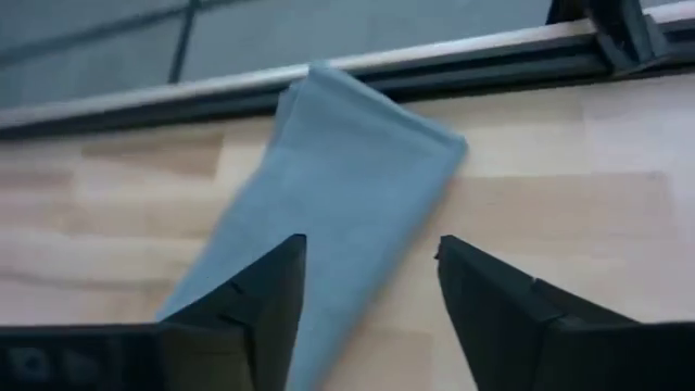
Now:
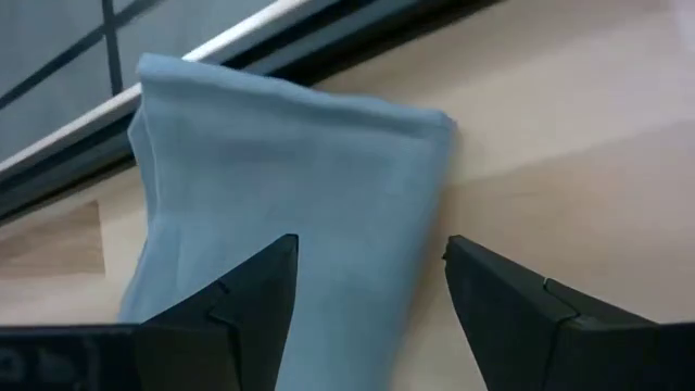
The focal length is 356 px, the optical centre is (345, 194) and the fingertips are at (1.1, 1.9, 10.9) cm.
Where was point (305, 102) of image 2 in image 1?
[394, 111]
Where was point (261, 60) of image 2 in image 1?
[379, 81]
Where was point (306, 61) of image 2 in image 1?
[402, 90]
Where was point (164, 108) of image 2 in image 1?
[313, 88]
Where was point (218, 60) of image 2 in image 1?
[356, 73]
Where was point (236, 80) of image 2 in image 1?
[362, 88]
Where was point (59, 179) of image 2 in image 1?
[210, 111]
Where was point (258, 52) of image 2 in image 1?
[379, 77]
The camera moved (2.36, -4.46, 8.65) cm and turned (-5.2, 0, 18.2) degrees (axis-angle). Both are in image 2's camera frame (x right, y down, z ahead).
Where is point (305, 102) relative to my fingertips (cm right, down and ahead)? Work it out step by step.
In image 1: (394, 111)
Lens distortion: small
Without the rotation = (394, 111) rotated by (5.2, 0, -18.2) degrees = (361, 65)
Disparity in x = 361 - 305 = 56 px
Pixels from centre = 361 - 345 = 16 px
Depth = (focal length · move right - pixels from centre · move ahead) / disparity = (356 · 2.36 - 16 · 8.65) / 56 = (840.16 - 138.4) / 56 = 701.76 / 56 = 12.5 cm
Right of the camera = (x - centre x) · depth / focal length = (305 - 345) · 12.5 / 356 = -1.4 cm
Down from the camera = (y - centre y) · depth / focal length = (102 - 194) · 12.5 / 356 = -3.2 cm
From the fingertips = (right, down, depth) - fingertips = (-1.4, -3.2, 12.5) - (1.1, 1.9, 10.9) = (-2.5, -5.1, 1.6) cm
Between the fingers? no
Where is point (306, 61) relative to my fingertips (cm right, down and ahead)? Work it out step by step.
In image 1: (402, 90)
Lens distortion: small
Without the rotation = (402, 90) rotated by (5.2, 0, -18.2) degrees = (362, 41)
Disparity in x = 362 - 306 = 56 px
Pixels from centre = 362 - 345 = 17 px
Depth = (focal length · move right - pixels from centre · move ahead) / disparity = (356 · 2.36 - 17 · 8.65) / 56 = (840.16 - 147.05) / 56 = 693.11 / 56 = 12.4 cm
Right of the camera = (x - centre x) · depth / focal length = (306 - 345) · 12.4 / 356 = -1.4 cm
Down from the camera = (y - centre y) · depth / focal length = (61 - 194) · 12.4 / 356 = -4.6 cm
From the fingertips = (right, down, depth) - fingertips = (-1.4, -4.6, 12.4) - (1.1, 1.9, 10.9) = (-2.5, -6.5, 1.5) cm
Between the fingers? no
